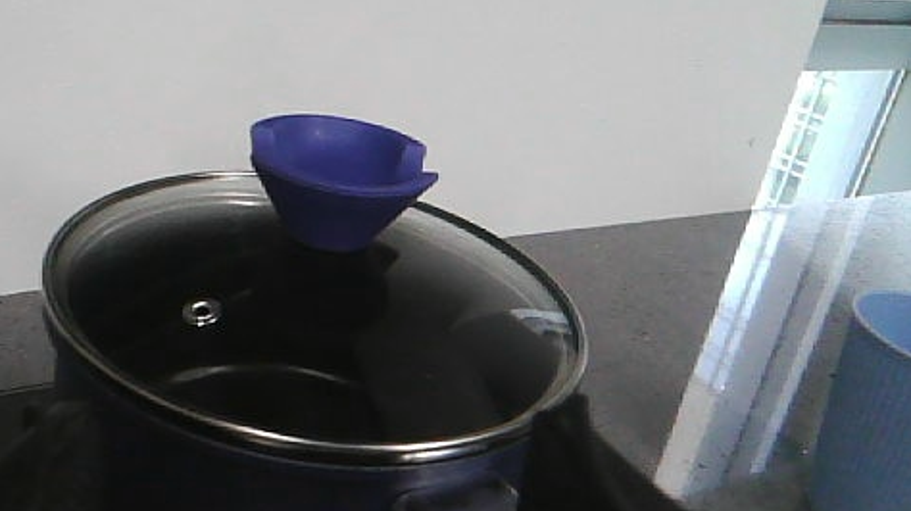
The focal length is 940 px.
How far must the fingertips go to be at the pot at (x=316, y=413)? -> roughly 5.0 in
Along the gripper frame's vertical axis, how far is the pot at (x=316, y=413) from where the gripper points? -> down 2.5 in
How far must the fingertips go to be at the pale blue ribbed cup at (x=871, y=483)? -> roughly 17.1 in
